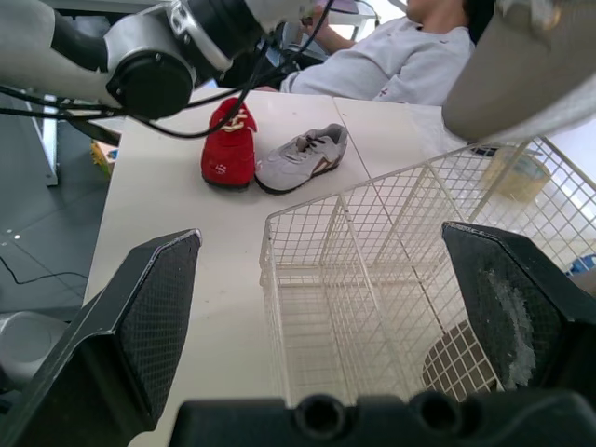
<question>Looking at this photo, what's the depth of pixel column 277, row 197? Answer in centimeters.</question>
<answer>52 centimeters</answer>
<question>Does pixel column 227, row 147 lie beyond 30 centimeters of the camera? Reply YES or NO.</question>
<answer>YES</answer>
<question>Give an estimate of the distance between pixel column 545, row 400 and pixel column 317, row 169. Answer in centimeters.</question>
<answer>50 centimeters</answer>
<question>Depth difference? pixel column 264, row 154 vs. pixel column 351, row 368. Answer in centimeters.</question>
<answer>21 centimeters</answer>
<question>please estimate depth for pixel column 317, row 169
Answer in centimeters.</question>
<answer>54 centimeters</answer>
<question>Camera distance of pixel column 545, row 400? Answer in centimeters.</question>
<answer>5 centimeters</answer>
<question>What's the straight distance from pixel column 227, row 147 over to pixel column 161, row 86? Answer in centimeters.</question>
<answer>23 centimeters</answer>
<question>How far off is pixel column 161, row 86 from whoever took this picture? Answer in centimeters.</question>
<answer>29 centimeters</answer>
